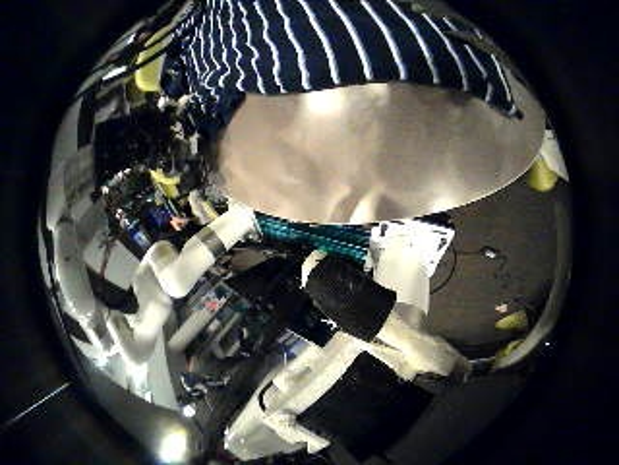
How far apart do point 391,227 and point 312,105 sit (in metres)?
0.212

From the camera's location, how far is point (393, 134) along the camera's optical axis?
10.8 cm

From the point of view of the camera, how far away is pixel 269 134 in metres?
0.175

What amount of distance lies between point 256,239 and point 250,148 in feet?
1.160

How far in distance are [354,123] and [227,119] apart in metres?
0.206

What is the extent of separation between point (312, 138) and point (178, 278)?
1.294 feet

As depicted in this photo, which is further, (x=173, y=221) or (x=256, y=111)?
(x=173, y=221)

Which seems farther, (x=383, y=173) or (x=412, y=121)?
(x=383, y=173)

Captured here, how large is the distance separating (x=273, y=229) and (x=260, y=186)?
20.0 cm

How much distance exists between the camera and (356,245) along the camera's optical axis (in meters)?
0.301

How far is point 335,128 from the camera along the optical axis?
0.437ft

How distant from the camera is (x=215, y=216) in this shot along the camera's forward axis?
142.9 cm

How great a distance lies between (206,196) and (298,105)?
1.668 m

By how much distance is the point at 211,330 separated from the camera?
13.508 ft

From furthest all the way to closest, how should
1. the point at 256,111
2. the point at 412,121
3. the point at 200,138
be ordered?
the point at 200,138, the point at 256,111, the point at 412,121

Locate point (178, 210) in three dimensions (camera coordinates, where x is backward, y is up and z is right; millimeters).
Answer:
(-1282, 202, -1380)

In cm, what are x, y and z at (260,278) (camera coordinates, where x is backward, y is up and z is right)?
(-41.4, -14.8, -13.3)

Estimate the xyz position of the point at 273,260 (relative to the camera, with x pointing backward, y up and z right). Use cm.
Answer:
(-50.5, -11.3, -10.9)

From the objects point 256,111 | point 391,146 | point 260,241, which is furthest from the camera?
point 260,241

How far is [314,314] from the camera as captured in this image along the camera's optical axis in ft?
0.947

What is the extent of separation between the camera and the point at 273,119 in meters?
0.157

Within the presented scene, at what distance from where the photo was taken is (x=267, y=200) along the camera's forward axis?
0.263 metres

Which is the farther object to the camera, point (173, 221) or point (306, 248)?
point (173, 221)
